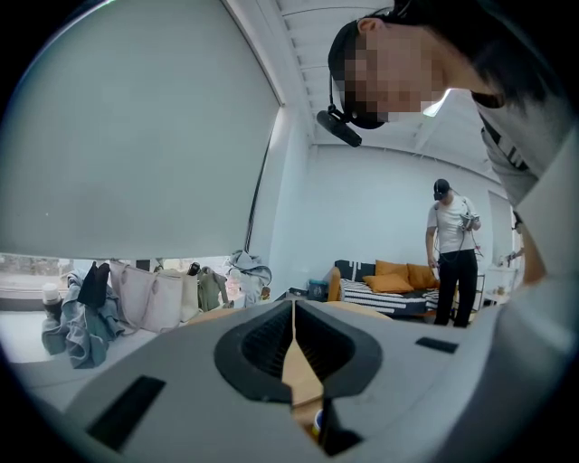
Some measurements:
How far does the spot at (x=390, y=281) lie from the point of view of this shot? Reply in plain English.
1.41 meters or so.
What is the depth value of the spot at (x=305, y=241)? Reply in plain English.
The spot at (x=305, y=241) sits about 2.18 meters away.
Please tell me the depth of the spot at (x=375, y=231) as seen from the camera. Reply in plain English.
Somewhere near 1.93 meters.
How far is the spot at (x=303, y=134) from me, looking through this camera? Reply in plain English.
Around 1.84 meters.
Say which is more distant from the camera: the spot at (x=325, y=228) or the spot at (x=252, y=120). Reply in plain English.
The spot at (x=325, y=228), it's more distant.
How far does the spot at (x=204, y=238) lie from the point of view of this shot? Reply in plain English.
About 0.84 meters.
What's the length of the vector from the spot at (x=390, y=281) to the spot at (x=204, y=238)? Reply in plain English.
Somewhere around 2.00 meters.
